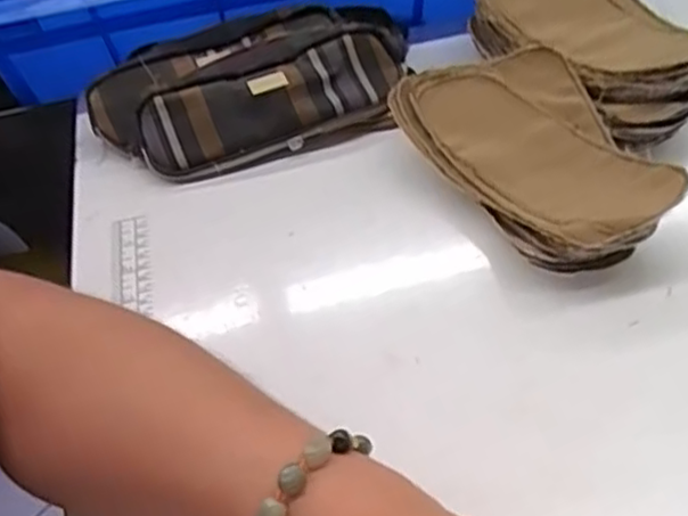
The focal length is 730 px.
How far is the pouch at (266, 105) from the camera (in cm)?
51.2
